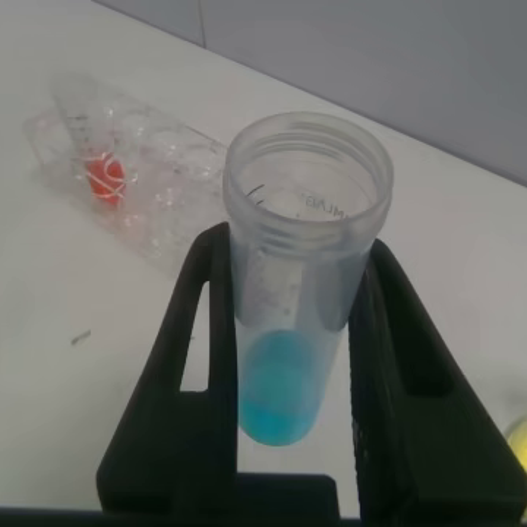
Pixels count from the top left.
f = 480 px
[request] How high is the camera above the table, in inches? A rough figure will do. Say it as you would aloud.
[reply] twelve inches
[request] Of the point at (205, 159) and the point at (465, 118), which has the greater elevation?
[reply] the point at (205, 159)
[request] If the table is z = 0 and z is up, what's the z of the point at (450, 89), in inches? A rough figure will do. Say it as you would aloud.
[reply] two inches
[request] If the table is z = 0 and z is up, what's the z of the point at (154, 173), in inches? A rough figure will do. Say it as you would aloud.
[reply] two inches
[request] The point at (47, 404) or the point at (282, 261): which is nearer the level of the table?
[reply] the point at (47, 404)
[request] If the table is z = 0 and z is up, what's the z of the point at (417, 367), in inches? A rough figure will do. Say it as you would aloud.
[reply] eight inches
